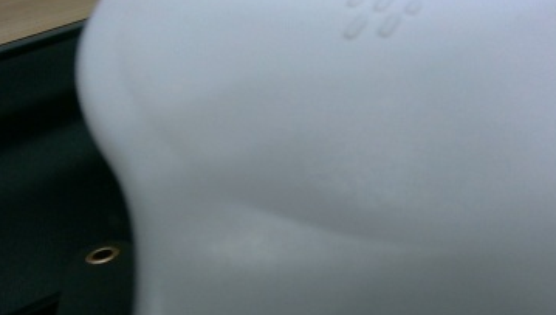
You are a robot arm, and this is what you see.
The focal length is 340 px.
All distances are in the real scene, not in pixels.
The estimated distance from the spot at pixel column 50, row 239 to the spot at pixel column 34, row 281 is 0.02 m.
Taking depth into account, the spot at pixel column 37, row 233 and the spot at pixel column 20, row 278 are 0.02 m apart.
The depth of the spot at pixel column 34, row 281 is 0.14 m.
Seen from the camera, the spot at pixel column 50, row 239 lies at a depth of 0.15 m.
The distance from the camera to the spot at pixel column 20, row 278 is 0.14 m.
